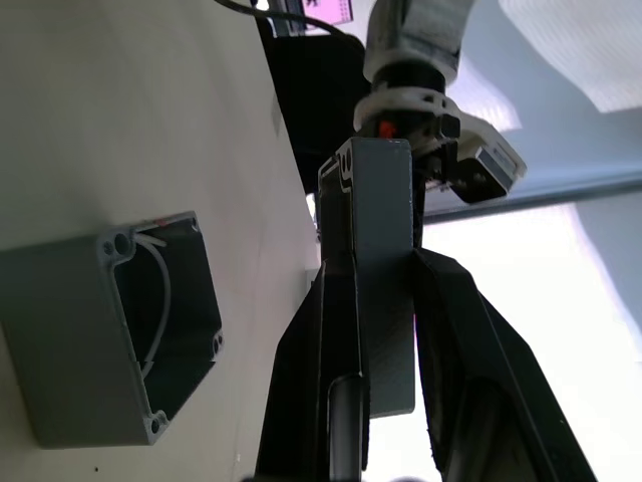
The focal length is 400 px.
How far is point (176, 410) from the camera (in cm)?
14.7
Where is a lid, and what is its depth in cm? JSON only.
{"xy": [384, 271], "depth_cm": 9.9}
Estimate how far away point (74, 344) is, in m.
0.131
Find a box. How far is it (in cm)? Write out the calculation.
Location: (125, 330)
Edge pixels: (92, 234), (137, 445)
Apparent size = √((137 - 92)² + (445 - 234)²) = 216 px
Real size ≈ 7.4 cm
Distance = focal length · real size / apparent size = 400 · 7.4 / 216 = 13.7 cm
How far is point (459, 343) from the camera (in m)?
0.063
